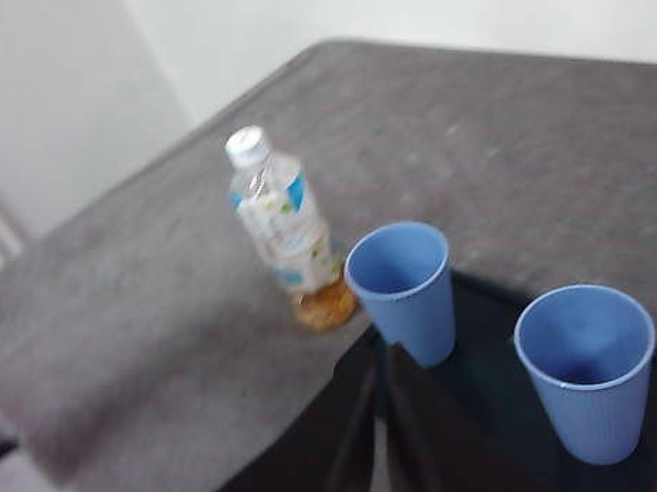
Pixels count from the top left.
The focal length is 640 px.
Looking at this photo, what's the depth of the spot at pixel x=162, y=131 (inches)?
59.5
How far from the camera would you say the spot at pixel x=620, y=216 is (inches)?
23.2
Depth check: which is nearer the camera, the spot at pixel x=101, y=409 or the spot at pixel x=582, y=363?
spot at pixel x=582, y=363
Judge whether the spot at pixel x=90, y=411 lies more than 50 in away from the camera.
no
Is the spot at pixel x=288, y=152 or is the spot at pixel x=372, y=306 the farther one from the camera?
spot at pixel x=288, y=152
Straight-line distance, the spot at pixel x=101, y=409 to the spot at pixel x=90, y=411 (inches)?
0.4
